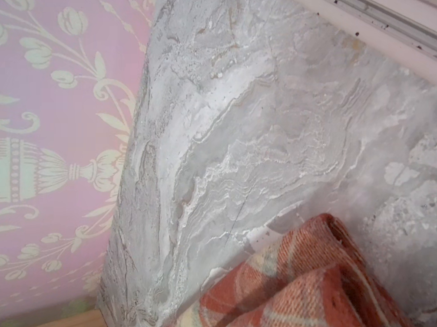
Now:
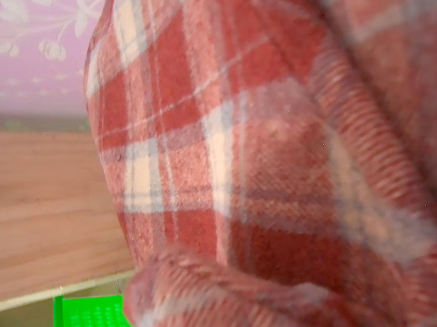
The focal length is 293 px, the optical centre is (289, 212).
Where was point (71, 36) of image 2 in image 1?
[67, 254]
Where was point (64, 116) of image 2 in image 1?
[52, 304]
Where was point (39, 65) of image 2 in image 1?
[39, 277]
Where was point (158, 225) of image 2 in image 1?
out of view
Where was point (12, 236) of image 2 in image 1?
out of view
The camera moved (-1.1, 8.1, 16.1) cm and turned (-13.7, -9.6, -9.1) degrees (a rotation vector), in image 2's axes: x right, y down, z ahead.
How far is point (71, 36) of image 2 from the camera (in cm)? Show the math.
Same point in image 1: (67, 254)
Lens distortion: small, but non-square pixels can throw off triangulation
Depth by eye ≈ 32.0 cm
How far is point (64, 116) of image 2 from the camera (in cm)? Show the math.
Same point in image 1: (52, 304)
Lens distortion: small, but non-square pixels can throw off triangulation
Depth by eye ≈ 38.7 cm
